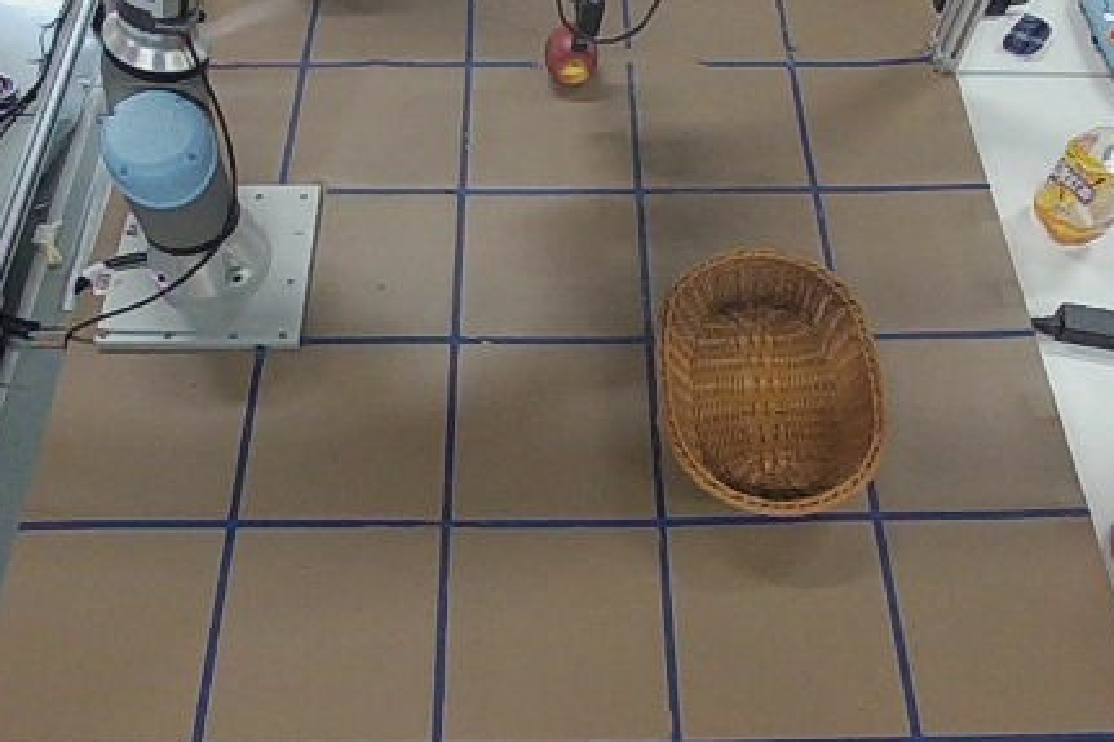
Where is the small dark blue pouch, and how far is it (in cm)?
(1027, 37), 152.0 cm
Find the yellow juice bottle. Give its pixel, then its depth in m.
(1094, 177), 1.257 m
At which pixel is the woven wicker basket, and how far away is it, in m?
(774, 363), 1.139 m
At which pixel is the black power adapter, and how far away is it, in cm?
(1094, 327), 125.2 cm
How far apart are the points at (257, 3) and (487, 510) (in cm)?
91.7
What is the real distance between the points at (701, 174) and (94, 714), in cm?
97.7
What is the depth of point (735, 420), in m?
1.108
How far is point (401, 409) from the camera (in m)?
1.134
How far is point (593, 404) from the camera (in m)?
1.136
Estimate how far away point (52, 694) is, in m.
0.974
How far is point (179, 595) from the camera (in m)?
1.024
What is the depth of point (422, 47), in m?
1.440
